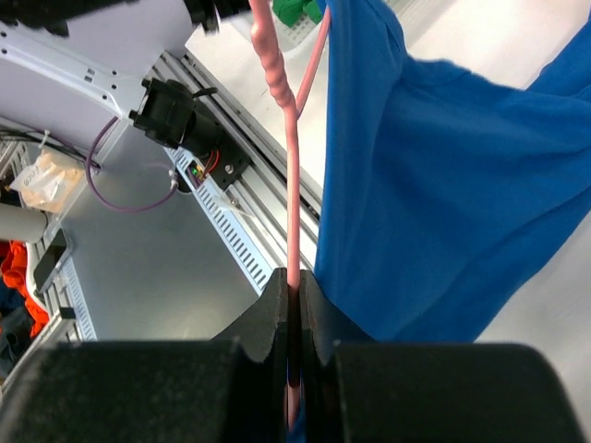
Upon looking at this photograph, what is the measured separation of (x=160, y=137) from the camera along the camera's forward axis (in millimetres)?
516

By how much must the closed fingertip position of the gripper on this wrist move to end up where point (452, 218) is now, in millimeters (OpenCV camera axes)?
(139, -26, 174)

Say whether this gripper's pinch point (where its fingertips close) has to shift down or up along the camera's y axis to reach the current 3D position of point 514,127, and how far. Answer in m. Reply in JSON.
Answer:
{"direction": "up", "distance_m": 0.109}

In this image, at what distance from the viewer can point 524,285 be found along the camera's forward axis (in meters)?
0.35

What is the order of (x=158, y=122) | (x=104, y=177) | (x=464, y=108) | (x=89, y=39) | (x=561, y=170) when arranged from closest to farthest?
(x=561, y=170), (x=464, y=108), (x=158, y=122), (x=89, y=39), (x=104, y=177)

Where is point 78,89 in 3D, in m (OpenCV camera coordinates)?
(-0.283, -0.174, 0.458)

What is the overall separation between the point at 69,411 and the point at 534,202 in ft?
1.21

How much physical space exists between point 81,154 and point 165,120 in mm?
413

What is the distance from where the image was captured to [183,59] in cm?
73.8

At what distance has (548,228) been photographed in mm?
321

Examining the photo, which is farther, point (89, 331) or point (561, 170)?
point (89, 331)

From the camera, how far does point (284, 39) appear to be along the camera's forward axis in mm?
581

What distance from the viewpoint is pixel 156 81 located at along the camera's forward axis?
0.49 metres

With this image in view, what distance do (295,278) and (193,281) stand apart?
49.0cm

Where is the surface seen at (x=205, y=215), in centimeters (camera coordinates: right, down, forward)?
(-15.4, -1.6, 59.4)

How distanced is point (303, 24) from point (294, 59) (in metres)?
0.19

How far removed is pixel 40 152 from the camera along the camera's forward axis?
2.656 ft

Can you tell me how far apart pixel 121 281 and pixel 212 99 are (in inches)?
14.92

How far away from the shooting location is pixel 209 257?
0.57m

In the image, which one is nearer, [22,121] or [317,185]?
[317,185]

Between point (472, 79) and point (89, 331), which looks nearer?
point (472, 79)

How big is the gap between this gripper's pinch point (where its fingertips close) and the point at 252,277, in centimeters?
37.9

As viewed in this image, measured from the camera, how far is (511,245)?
0.33m

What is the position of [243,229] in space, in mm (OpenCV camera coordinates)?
(-84, 6, 545)

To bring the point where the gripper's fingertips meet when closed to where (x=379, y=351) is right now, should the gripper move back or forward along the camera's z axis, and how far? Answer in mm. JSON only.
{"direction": "back", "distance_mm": 116}

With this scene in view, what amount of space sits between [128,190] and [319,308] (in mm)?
725

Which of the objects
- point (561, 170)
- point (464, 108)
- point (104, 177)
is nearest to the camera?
point (561, 170)
